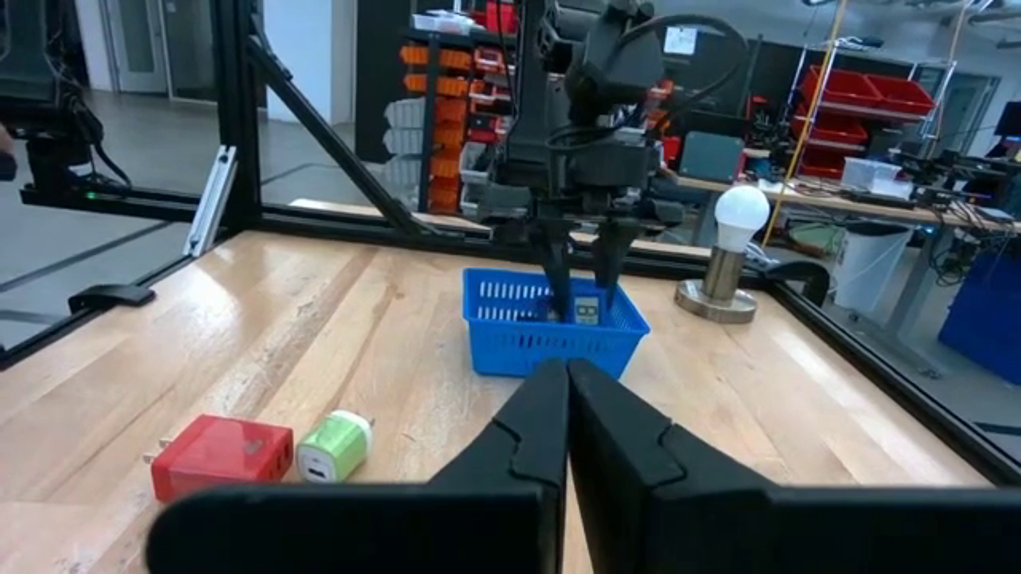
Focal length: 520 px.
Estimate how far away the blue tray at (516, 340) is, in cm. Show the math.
Actual span ≈ 15.1 cm
Edge pixels: (467, 321), (646, 324)
Span in pixels = sqrt((646 - 467)^2 + (324 - 321)^2) = 179 px
Depth = focal length * actual span / span in pixels = 520 * 15.1 / 179 = 43.9 cm
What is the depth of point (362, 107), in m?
3.61
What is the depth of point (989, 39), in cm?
415.7
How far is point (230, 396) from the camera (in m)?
0.37
